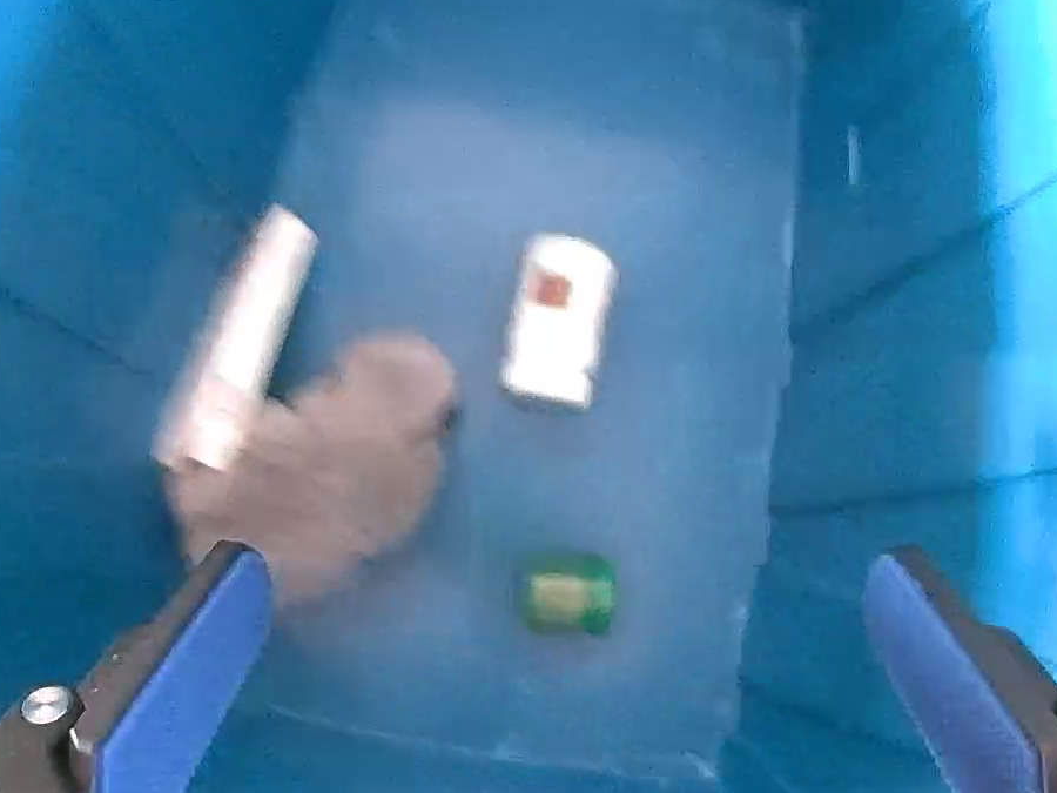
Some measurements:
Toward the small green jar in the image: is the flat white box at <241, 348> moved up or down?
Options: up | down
down
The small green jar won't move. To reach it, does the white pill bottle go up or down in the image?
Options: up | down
down
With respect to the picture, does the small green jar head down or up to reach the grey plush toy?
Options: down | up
up
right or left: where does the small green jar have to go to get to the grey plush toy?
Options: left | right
left
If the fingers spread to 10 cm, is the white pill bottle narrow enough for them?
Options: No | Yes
Yes
